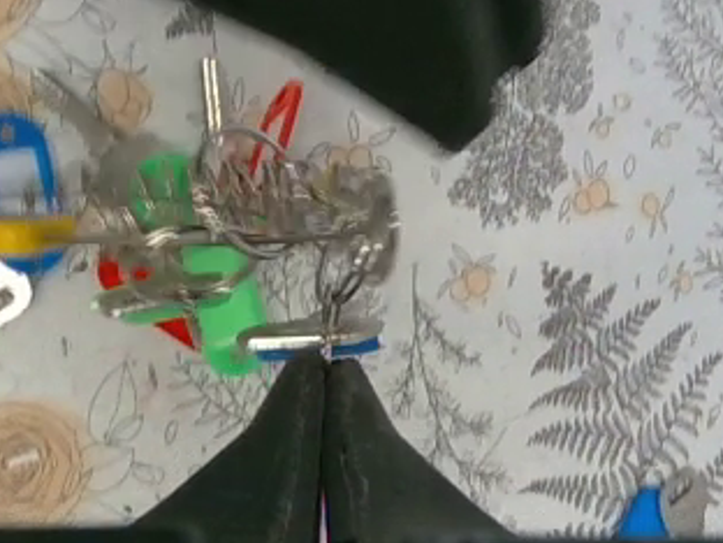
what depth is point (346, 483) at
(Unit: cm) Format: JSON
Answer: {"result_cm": 9.1}
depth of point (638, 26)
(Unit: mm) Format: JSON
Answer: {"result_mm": 347}
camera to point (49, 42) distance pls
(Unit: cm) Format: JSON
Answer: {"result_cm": 27.0}
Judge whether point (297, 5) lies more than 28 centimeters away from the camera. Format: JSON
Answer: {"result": false}
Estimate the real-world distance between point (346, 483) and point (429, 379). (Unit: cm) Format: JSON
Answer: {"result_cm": 22.8}
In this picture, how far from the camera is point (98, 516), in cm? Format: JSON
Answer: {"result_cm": 27.7}
